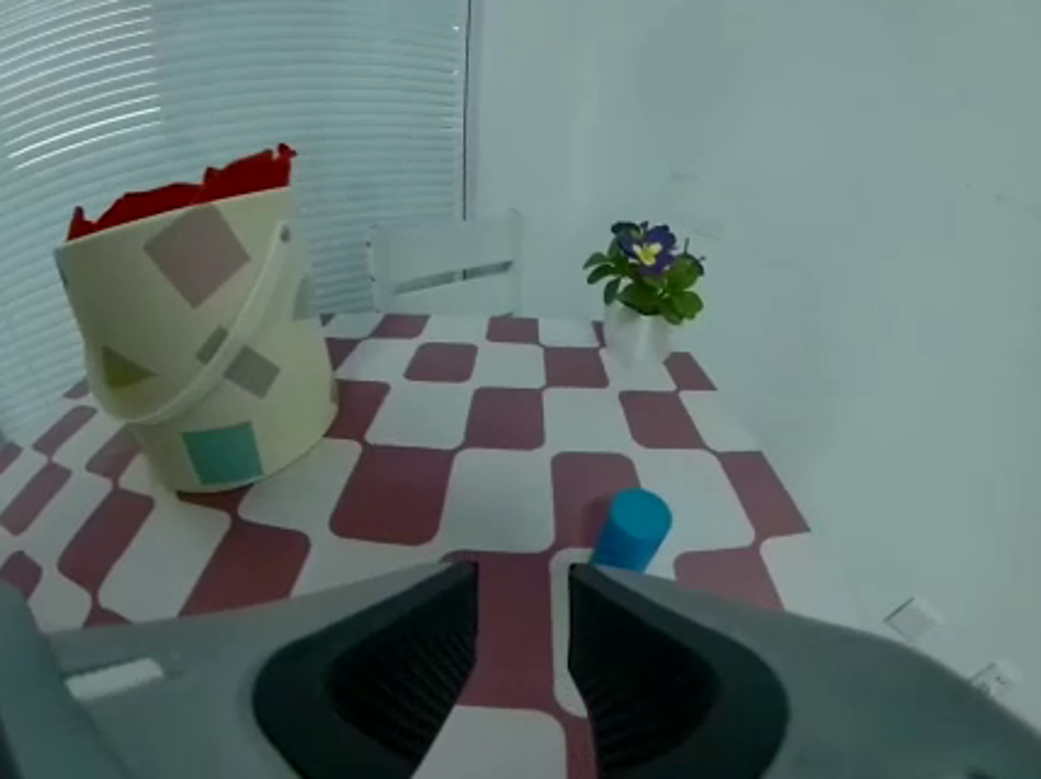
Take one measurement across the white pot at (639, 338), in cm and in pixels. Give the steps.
Actual span ≈ 7.7 cm
Opposite edges: (604, 327), (671, 349)
Apparent span = √((671 − 604)² + (349 − 327)²) = 71 px
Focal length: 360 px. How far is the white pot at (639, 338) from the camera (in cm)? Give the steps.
Depth = focal length × actual span ÷ apparent span = 360 × 7.7 ÷ 71 = 39.0 cm
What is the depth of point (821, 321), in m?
0.48
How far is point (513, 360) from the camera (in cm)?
39.4
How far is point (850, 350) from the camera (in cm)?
45.4
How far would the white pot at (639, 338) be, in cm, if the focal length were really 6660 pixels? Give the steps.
Depth = focal length × actual span ÷ apparent span = 6660 × 7.7 ÷ 71 = 722.3 cm
